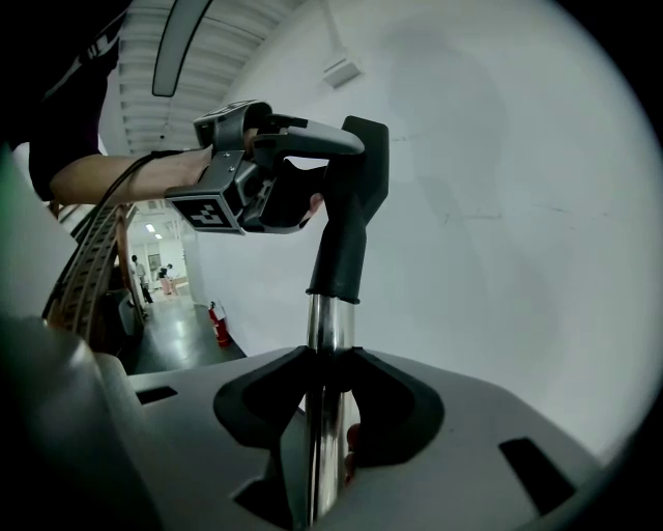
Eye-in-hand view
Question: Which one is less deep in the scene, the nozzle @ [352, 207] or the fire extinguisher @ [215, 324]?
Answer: The nozzle is nearer.

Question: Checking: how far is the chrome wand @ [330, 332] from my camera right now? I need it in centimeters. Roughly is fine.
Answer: 10 centimeters, roughly.

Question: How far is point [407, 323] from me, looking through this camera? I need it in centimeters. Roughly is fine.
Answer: I'd say 26 centimeters.

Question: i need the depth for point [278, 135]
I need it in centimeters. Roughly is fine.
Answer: That's 11 centimeters.

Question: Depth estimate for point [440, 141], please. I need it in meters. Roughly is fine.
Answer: 0.18 meters, roughly.

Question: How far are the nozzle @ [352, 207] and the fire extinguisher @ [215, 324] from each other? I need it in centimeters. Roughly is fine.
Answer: The distance is about 167 centimeters.

